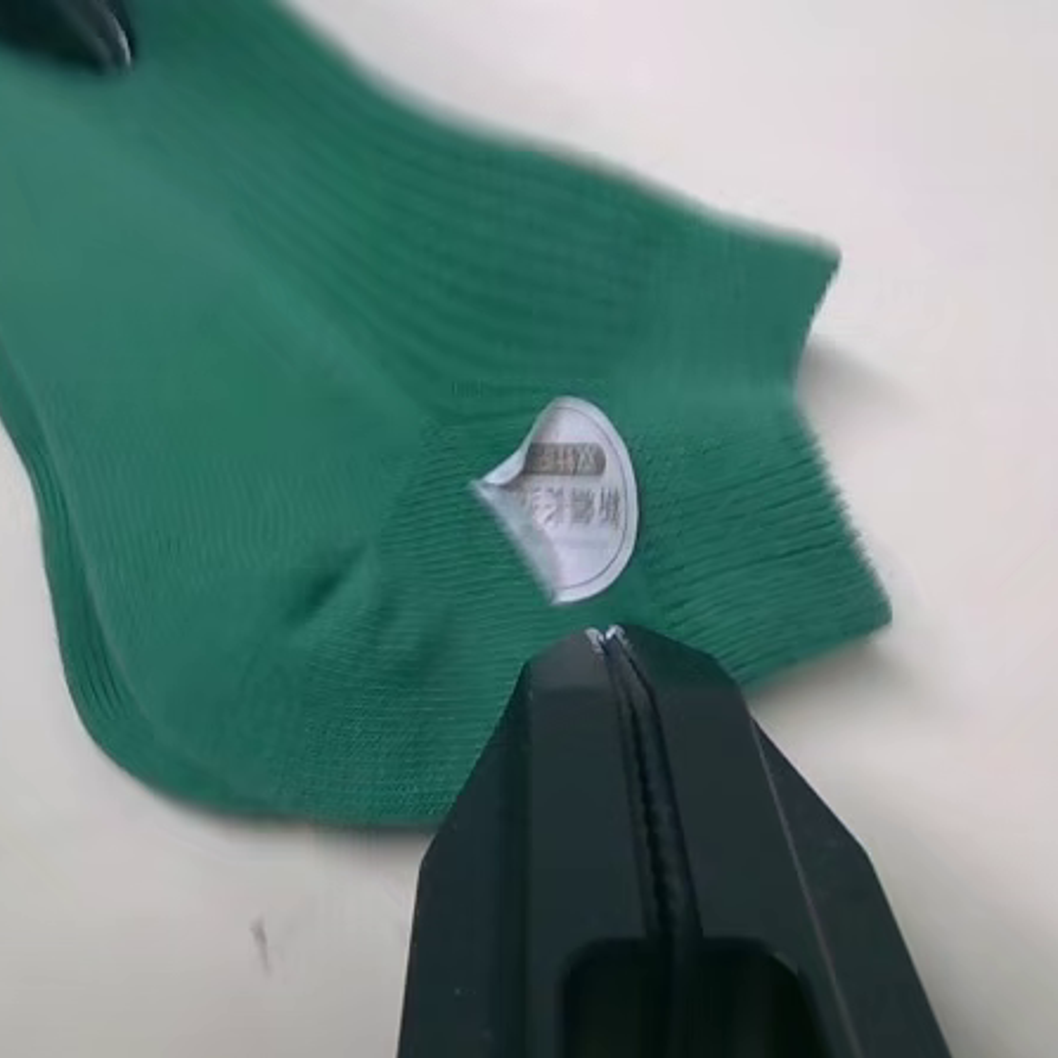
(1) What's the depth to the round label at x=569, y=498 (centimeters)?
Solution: 11.5 cm.
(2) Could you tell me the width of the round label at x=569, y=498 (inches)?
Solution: 0.7 in.
